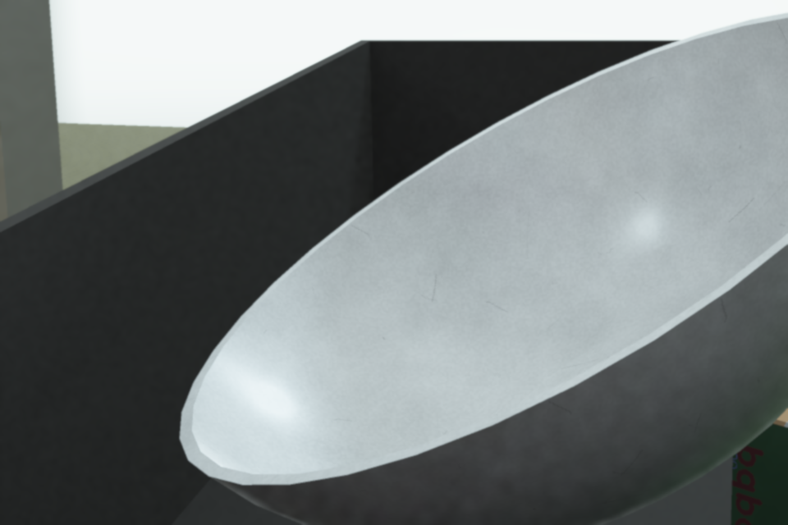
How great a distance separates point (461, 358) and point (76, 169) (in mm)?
4642

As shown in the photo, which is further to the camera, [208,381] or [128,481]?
[128,481]

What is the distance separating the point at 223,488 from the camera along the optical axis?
1.803 feet

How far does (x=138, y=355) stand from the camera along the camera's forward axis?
48.8 centimetres

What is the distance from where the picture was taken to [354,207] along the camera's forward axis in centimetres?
75.5

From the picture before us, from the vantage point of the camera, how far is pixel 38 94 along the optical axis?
3787mm

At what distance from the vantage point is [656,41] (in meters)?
0.750

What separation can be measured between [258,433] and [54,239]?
8.9 cm

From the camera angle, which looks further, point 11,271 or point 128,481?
point 128,481

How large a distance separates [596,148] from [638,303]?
0.044 metres

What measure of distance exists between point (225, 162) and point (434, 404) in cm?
19.0

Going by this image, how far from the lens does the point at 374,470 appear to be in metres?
0.286

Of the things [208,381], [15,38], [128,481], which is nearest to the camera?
[208,381]

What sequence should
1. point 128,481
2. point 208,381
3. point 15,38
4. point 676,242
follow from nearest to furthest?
point 208,381, point 676,242, point 128,481, point 15,38

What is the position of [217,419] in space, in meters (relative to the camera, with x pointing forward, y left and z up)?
(0.366, 0.039, -0.034)

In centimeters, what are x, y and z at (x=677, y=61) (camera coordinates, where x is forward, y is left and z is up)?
(40.8, -6.9, 4.9)

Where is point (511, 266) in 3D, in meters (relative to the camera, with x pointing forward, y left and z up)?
(0.423, -0.030, -0.001)

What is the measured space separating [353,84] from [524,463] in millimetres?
480

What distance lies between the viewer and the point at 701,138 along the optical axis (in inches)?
15.97

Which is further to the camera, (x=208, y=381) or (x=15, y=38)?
(x=15, y=38)

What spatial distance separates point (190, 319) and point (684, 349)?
28.3 cm

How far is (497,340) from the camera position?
413 millimetres

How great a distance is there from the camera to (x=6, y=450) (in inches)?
15.78
